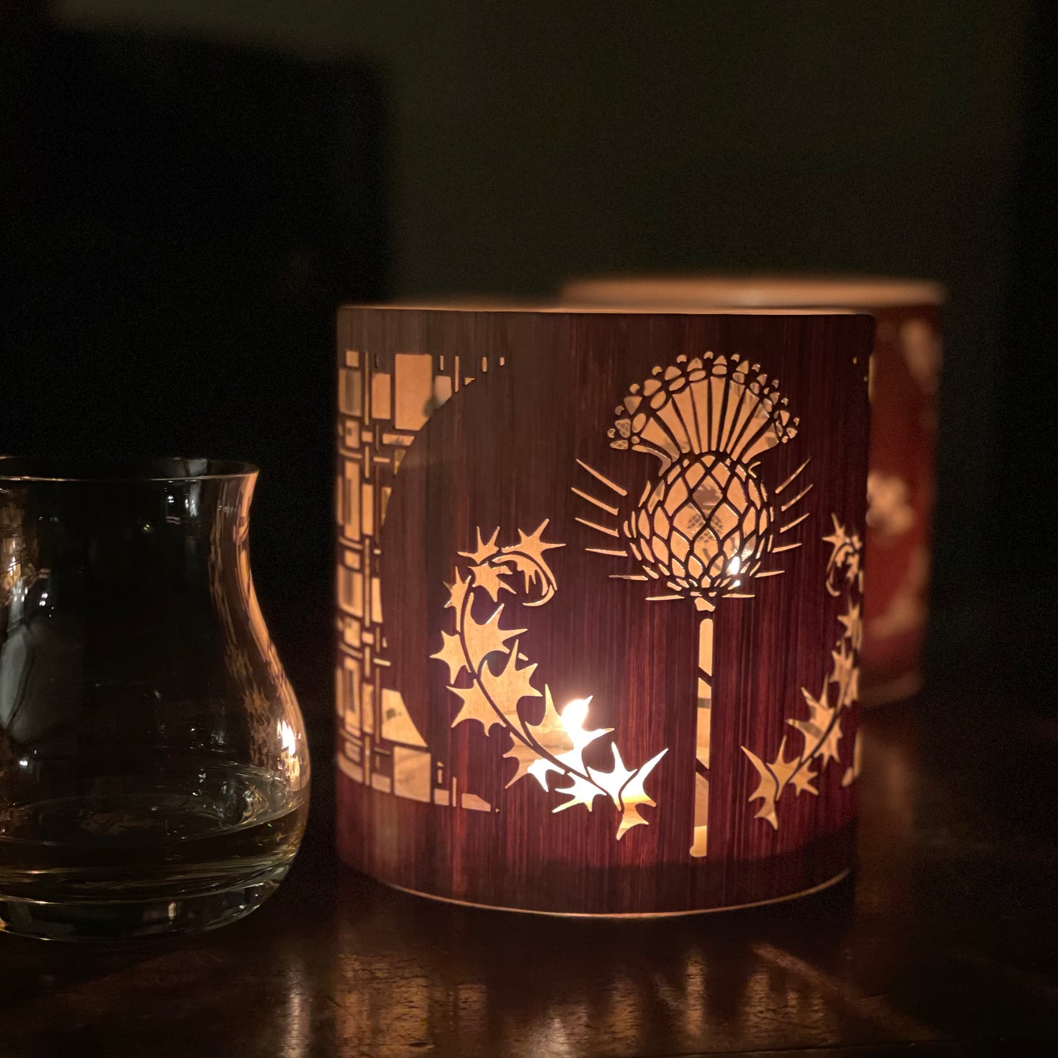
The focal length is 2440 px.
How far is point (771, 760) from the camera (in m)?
0.473
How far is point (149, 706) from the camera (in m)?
0.456
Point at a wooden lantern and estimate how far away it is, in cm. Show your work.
Position in the image: (599, 603)
Edge pixels: (594, 912), (603, 315)
Span in pixels = √((603 - 594)² + (912 - 315)²) = 597 px
Real span ≈ 11.4 cm
Depth = focal length · real span / span in pixels = 2440 · 11.4 / 597 = 46.6 cm
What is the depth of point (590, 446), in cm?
45.5
